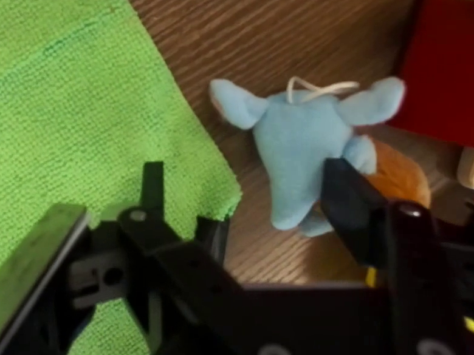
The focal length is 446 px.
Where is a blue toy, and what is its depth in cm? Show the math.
Location: (300, 146)
Opposite edges: (307, 90), (309, 237)
Size in the image = sqrt((309 - 307)**2 + (237 - 90)**2) = 147 px
Actual size ~ 6.0 cm
Depth = focal length * actual size / size in the image = 446 * 6.0 / 147 = 18.2 cm
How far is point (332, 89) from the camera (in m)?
0.185
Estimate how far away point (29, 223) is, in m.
0.178
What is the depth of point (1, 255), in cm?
17.8
